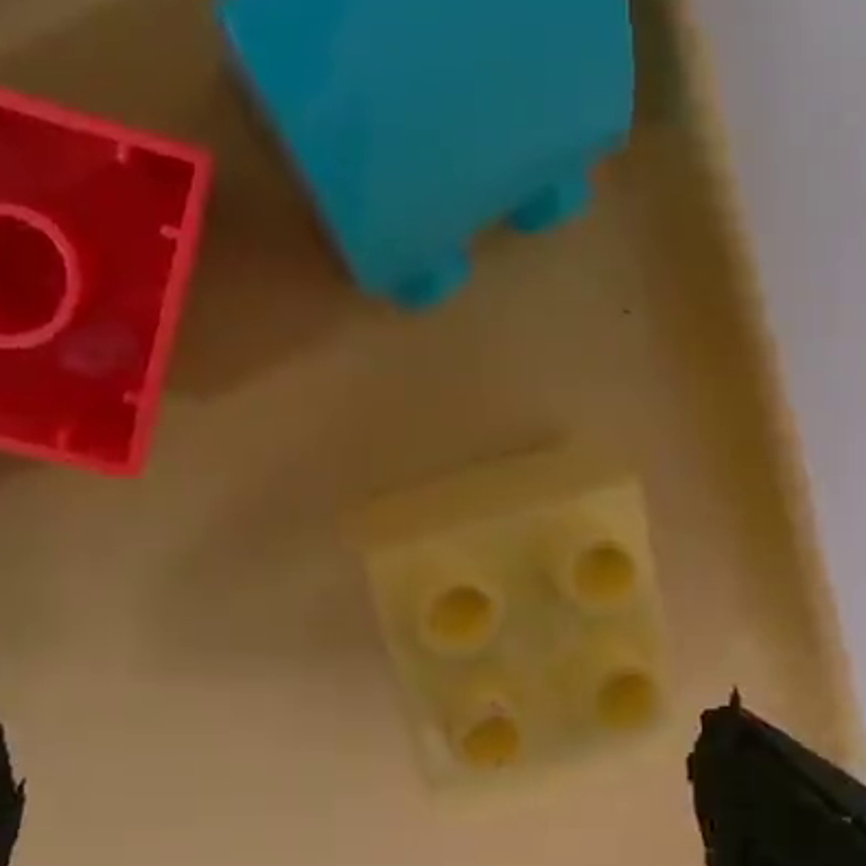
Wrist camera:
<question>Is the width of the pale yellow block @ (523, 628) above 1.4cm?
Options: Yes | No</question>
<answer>Yes</answer>
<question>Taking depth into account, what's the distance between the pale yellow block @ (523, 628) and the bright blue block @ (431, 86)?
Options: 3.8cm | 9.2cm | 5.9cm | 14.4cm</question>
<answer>5.9cm</answer>
